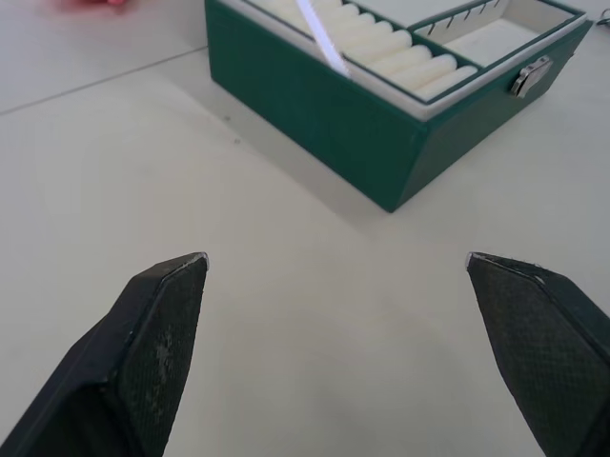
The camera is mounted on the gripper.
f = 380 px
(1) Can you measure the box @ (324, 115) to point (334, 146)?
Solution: 1.8 cm
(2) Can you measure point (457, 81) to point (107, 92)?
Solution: 22.1 cm
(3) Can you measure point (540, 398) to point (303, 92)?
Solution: 17.9 cm
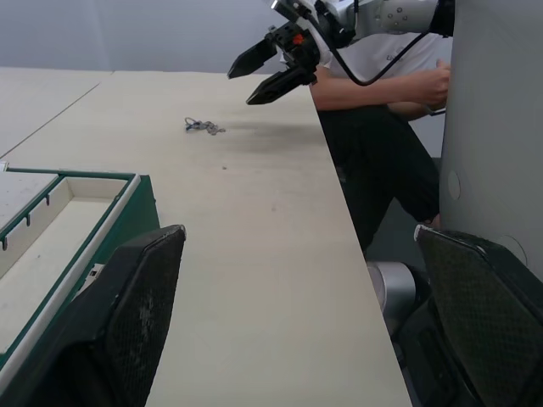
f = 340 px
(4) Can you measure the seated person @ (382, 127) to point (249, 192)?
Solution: 59.6 cm
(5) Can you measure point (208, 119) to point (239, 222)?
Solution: 23.8 cm
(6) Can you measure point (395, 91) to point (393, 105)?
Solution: 3.6 cm
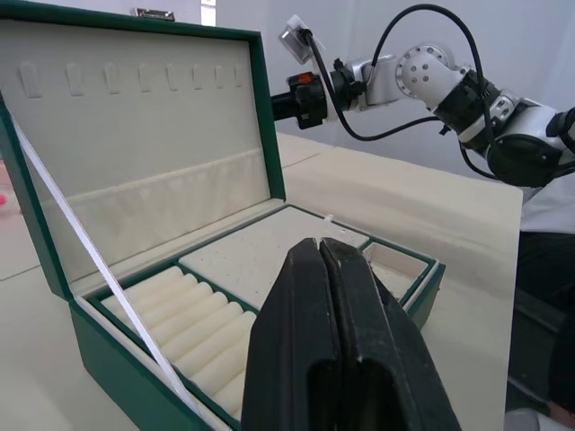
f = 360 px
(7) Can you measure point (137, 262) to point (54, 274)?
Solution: 5.4 cm
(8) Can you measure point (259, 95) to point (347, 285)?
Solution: 30.6 cm
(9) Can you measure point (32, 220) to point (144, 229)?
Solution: 7.8 cm
